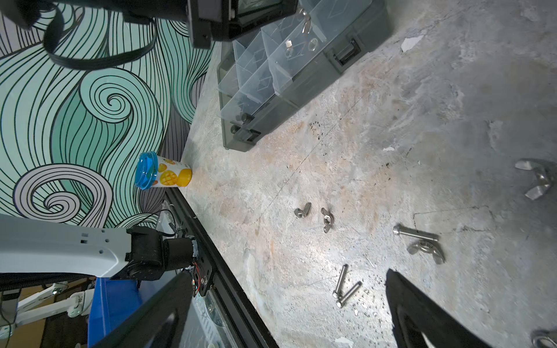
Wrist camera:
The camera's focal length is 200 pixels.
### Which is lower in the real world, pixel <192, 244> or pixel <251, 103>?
pixel <192, 244>

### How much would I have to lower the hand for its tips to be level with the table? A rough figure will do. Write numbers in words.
one hundred fifty-three millimetres

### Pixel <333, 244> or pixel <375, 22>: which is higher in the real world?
pixel <375, 22>

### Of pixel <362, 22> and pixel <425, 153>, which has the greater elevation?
pixel <362, 22>

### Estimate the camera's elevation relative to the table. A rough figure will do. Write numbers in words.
two hundred thirty millimetres

